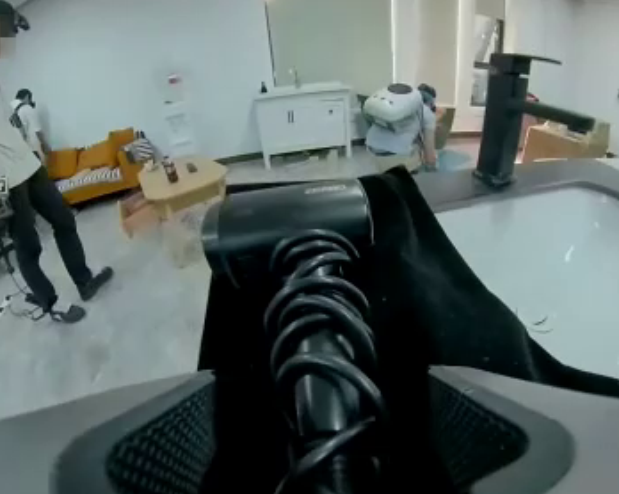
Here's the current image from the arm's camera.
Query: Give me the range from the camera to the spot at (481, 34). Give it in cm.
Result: 296.6 cm
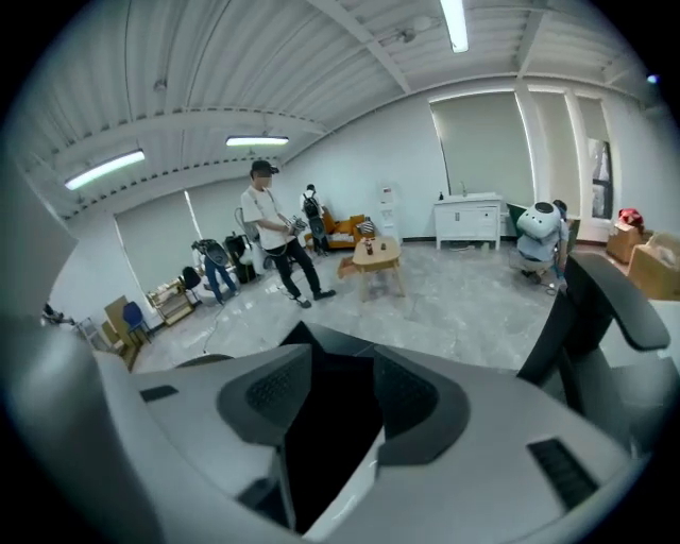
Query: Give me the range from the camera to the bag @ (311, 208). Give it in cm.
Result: 319.2 cm
